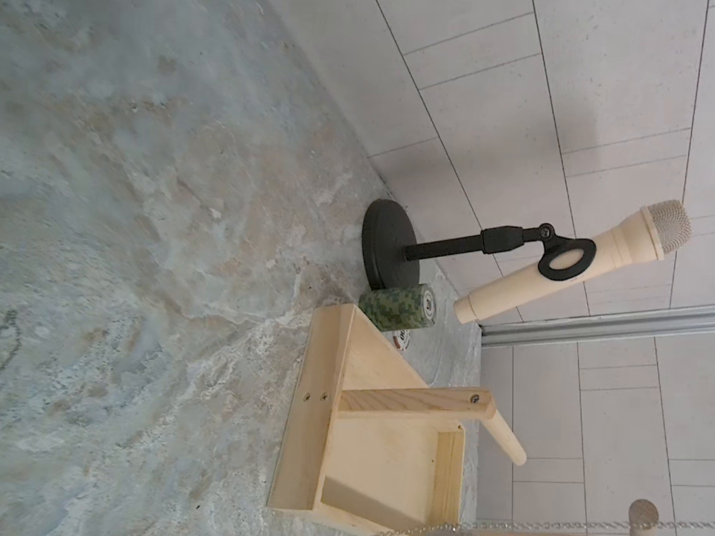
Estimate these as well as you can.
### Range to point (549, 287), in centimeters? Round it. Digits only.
43

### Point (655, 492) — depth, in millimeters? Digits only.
631

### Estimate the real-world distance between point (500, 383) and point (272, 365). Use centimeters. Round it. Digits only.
58

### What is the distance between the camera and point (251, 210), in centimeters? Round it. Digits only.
35

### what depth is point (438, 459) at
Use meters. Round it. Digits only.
0.55

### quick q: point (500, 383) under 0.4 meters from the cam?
Nope.

